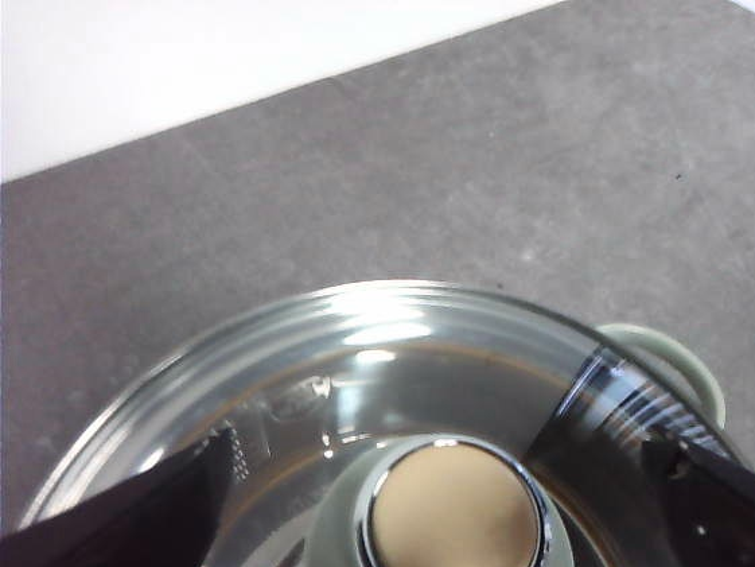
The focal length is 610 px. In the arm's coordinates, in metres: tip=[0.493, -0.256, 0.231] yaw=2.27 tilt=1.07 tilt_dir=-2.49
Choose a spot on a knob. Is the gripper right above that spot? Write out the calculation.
Knob: pixel (456, 529)
Where the gripper would land: (433, 491)
Error right in the image ≈ 0.006 m
Error up in the image ≈ -0.010 m
Image right, in the arm's axes = (cos(yaw), sin(yaw)) = (cos(2.27), sin(2.27)) = (-0.644, 0.765)
Image up, in the arm's axes = (-sin(yaw), cos(yaw)) = (-0.765, -0.644)
Move = error right · image right + error up · image up = 0.006 · (-0.644, 0.765) + (-0.010) · (-0.765, -0.644) = (0.004, 0.011) m
Target = tip + move = (0.493, -0.256) + (0.004, 0.011) = (0.497, -0.245) m
Distance to move = √(0.004² + 0.011²) = 0.012 m
Lined up (within 0.02 m)? 0.012 < 0.02, so yes
